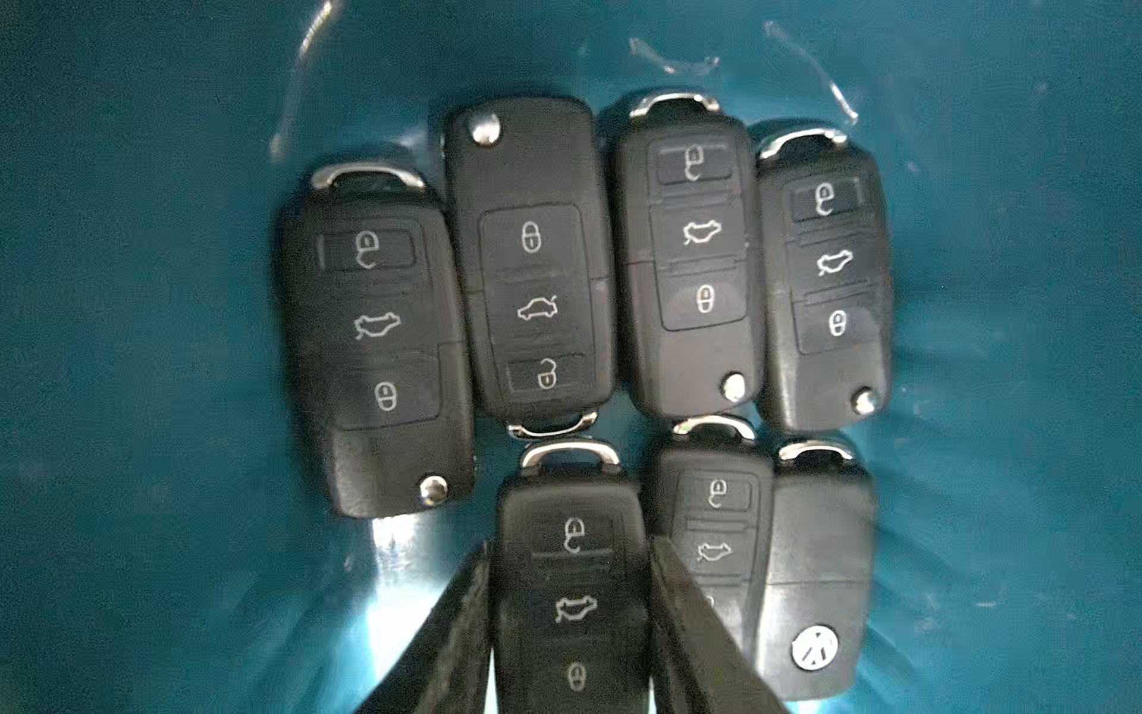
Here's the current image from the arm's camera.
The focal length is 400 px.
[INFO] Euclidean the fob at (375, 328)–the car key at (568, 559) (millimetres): 59
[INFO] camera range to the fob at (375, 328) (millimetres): 78
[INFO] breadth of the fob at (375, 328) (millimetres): 34
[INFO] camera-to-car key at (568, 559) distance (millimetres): 83
